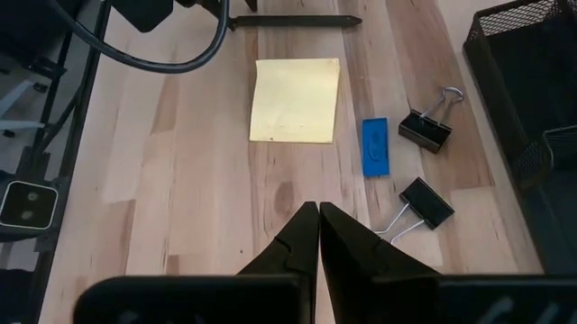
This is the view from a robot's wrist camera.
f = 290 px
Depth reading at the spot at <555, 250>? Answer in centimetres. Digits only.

18

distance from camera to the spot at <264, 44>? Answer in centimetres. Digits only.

31

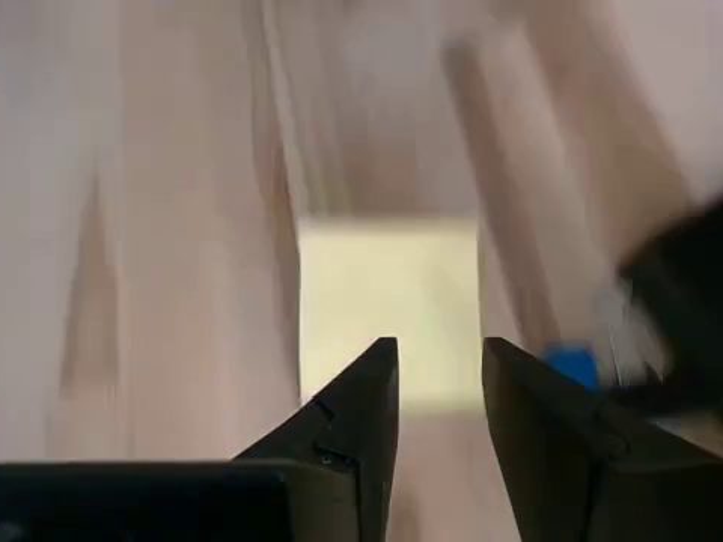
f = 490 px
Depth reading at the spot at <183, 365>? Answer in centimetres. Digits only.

22

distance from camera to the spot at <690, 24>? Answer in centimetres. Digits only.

21

